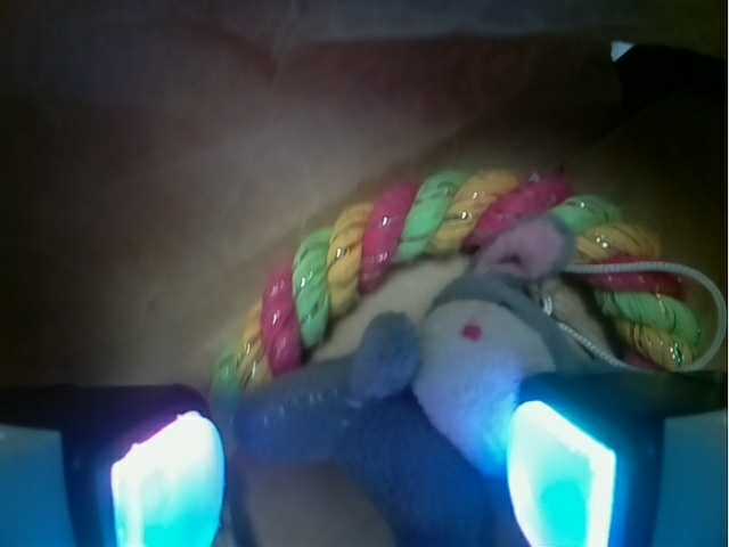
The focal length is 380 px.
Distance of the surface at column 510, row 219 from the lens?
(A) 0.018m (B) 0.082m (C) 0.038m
(B) 0.082m
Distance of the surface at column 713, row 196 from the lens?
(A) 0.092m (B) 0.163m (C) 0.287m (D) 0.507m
(A) 0.092m
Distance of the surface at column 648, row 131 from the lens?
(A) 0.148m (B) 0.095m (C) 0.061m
(B) 0.095m
